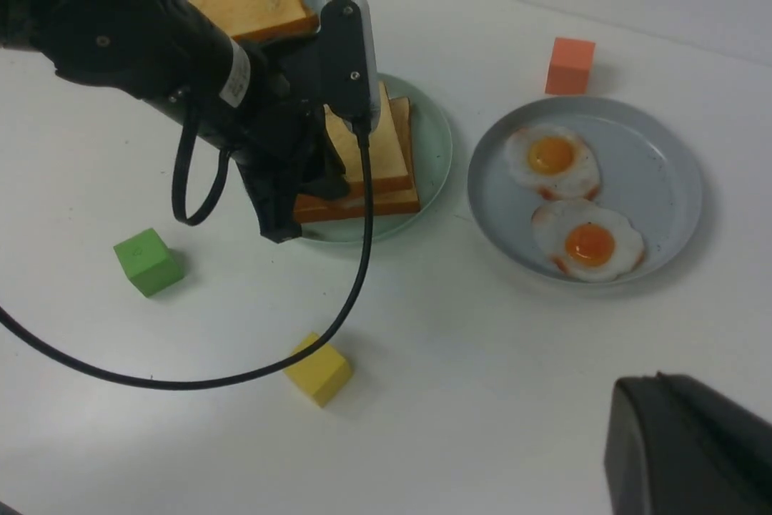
the depth at the green cube at (146, 262) in inches? Answer: about 19.8 in
how wide is the green cube at (146, 262), more than 0.74 in? (yes/no) Answer: yes
Report the depth value at the yellow cube at (317, 373). Measure in inches. Answer: about 17.8 in
